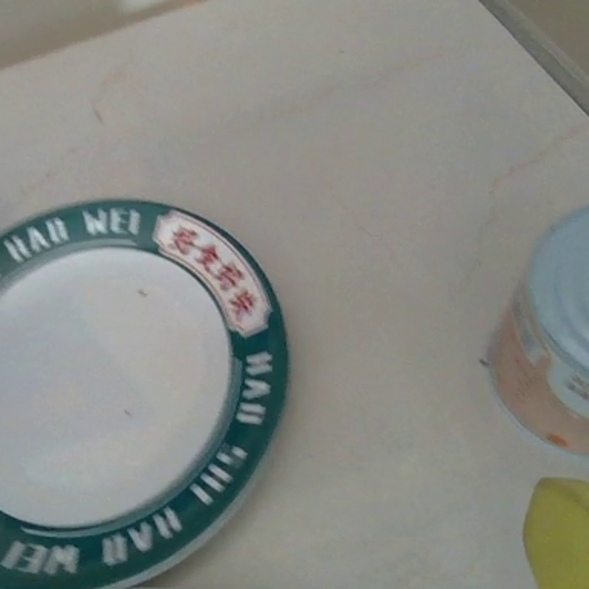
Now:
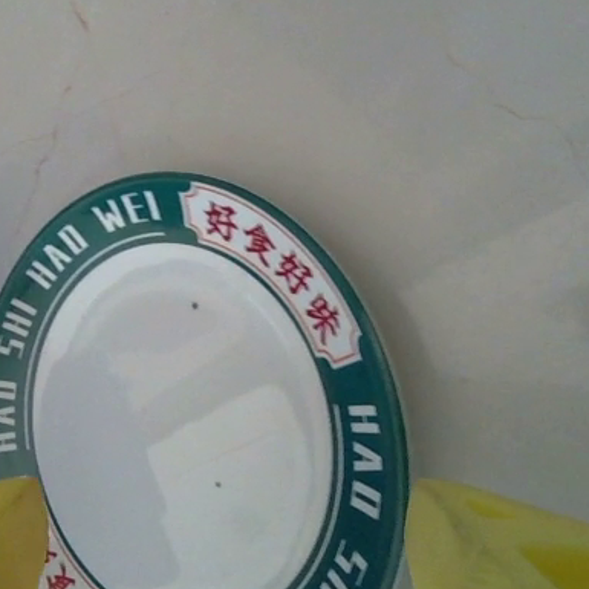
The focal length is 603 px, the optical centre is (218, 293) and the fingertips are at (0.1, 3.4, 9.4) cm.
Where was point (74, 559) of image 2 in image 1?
out of view
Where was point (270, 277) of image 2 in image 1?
[208, 279]
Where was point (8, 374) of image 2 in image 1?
out of view
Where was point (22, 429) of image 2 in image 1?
out of view
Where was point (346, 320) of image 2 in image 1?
[262, 303]
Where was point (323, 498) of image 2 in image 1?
[211, 421]
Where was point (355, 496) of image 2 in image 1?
[241, 413]
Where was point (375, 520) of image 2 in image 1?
[258, 426]
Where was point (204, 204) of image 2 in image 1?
[174, 226]
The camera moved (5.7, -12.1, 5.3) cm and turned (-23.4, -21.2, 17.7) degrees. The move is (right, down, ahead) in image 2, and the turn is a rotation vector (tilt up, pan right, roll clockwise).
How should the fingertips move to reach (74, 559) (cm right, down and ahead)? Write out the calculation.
Match in image 1: out of view, so can't triangulate
Estimated depth ~ 22.9 cm
Right of the camera = (x - centre x) * depth / focal length = (74 - 218) * 22.9 / 603 = -5.5 cm
Down from the camera = (y - centre y) * depth / focal length = (559 - 293) * 22.9 / 603 = 10.1 cm
From the fingertips = (right, down, depth) - fingertips = (-5.5, 10.1, 22.9) - (0.1, 3.4, 9.4) = (-5.6, 6.7, 13.5) cm
If I closed now, would that point be between the fingertips? no
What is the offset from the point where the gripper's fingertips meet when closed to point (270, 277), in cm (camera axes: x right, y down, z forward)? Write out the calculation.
Match in image 1: (208, 279)
Lens distortion: small
Corrected for the turn = (208, 279) rotated by (23.4, 21.2, -17.7) degrees = (403, -28)
Parallax in y = -28 - 277 = -305 px
Pixels from centre = -28 - 293 = -321 px
Depth = (focal length * move down - pixels from centre * move ahead) / parallax = (603 * (-12.1) - (-321) * 5.3) / (-305) = (-7296.3 - (-1701.3)) / (-305) = -5595 / (-305) = 18.3 cm
Right of the camera = (x - centre x) * depth / focal length = (270 - 218) * 18.3 / 603 = 1.6 cm
Down from the camera = (y - centre y) * depth / focal length = (277 - 293) * 18.3 / 603 = -0.5 cm
From the fingertips = (right, down, depth) - fingertips = (1.6, -0.5, 18.3) - (0.1, 3.4, 9.4) = (1.5, -3.9, 8.9) cm
If I closed now, would that point be between the fingertips? no
